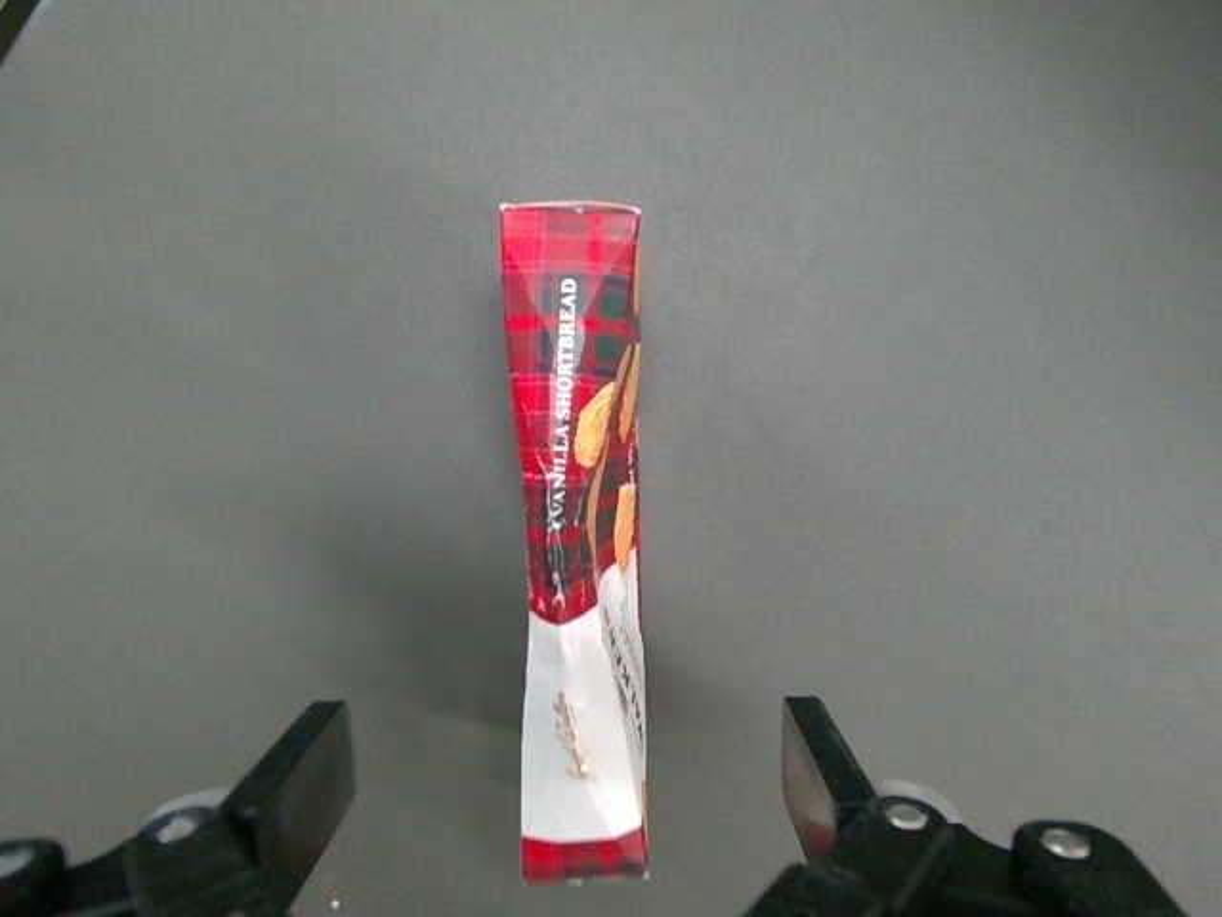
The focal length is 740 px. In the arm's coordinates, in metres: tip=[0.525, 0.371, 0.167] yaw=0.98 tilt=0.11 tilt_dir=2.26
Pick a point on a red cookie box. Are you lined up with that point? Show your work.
Red cookie box: pixel (577, 554)
Spot straight below the gripper: (569, 630)
Error right in the picture ~ 0.003 m
Error up in the picture ~ 0.022 m
Picture right, in the arm's axes = (cos(yaw), sin(yaw)) = (cos(0.98), sin(0.98)) = (0.557, 0.830)
Picture up, in the arm's axes = (-sin(yaw), cos(yaw)) = (-0.830, 0.557)
Move = error right * picture right + error up * picture up = 0.003 * (0.557, 0.830) + 0.022 * (-0.830, 0.557) = (-0.017, 0.015) m
Target = tip + move = (0.525, 0.371) + (-0.017, 0.015) = (0.508, 0.386) m
Distance to move = sqrt((-0.017)**2 + 0.015**2) = 0.023 m
Lined up (within 0.02 m)? 0.023 >= 0.02, so no
